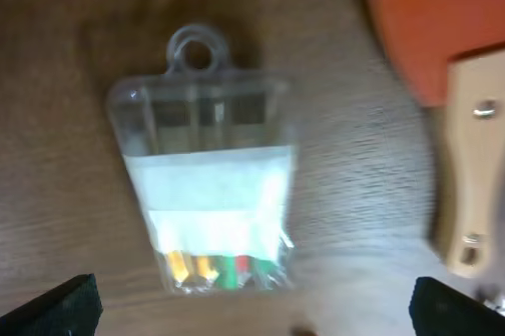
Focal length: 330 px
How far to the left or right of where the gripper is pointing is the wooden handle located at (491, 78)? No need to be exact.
10 centimeters to the right
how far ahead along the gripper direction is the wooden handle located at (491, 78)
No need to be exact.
Roughly 7 centimeters
